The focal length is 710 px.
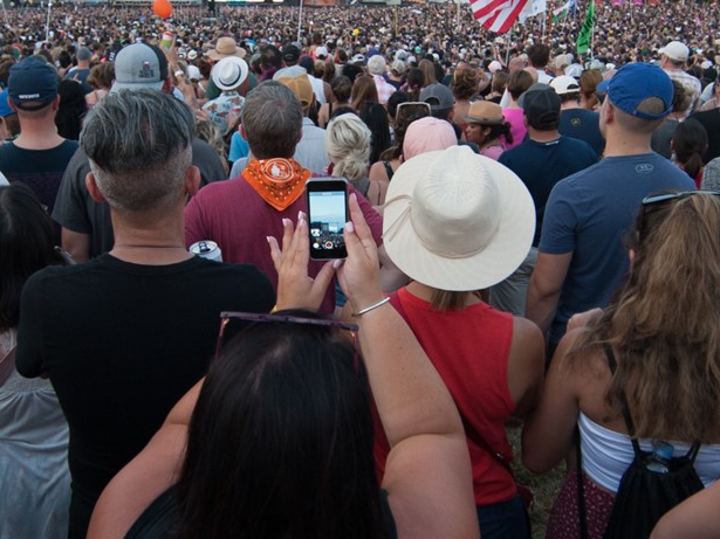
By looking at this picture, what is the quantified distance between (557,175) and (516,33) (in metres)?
29.7

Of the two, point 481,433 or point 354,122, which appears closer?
point 481,433

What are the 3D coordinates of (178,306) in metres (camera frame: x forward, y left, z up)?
(1.93, 0.50, -0.10)

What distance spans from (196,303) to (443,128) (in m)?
2.32

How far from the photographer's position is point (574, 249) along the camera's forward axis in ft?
10.7

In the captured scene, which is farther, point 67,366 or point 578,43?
point 578,43

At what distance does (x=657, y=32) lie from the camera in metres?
36.1

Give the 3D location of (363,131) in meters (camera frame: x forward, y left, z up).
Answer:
(4.32, -0.02, 0.85)

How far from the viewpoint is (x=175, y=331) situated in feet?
6.34

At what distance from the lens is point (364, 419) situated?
1.18 m

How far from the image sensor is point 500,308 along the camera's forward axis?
14.3 ft

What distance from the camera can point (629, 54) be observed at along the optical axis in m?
21.4

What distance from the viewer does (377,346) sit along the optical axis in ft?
4.76

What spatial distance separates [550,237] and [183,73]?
667cm

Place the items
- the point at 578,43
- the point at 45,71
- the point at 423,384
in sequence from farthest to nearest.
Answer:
the point at 578,43, the point at 45,71, the point at 423,384

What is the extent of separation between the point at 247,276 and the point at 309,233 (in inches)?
8.4

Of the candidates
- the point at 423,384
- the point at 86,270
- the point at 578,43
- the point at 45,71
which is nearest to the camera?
the point at 423,384

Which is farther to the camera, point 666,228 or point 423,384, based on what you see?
point 666,228

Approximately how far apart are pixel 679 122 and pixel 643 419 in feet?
12.3

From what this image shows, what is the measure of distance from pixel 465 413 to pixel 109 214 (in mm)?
2190

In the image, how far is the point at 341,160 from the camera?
4.33 m

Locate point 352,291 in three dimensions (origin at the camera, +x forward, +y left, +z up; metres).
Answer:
(1.57, 0.02, -0.05)

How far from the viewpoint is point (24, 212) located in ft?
7.73
